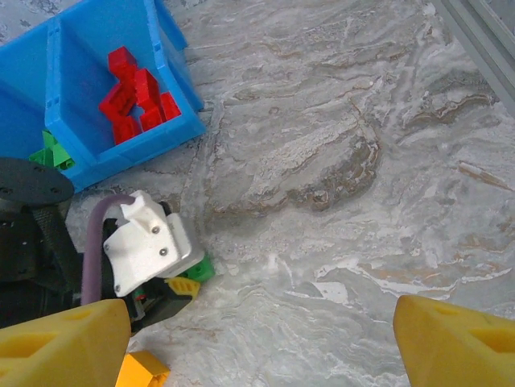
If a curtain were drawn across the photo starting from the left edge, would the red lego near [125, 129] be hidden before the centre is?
Yes
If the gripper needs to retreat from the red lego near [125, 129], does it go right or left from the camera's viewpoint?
Right
